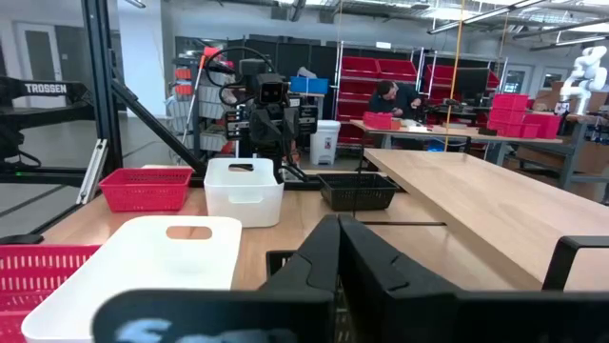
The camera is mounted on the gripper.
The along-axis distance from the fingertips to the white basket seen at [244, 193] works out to 374 mm.
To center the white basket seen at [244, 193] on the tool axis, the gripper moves 115 mm left and 157 mm down.
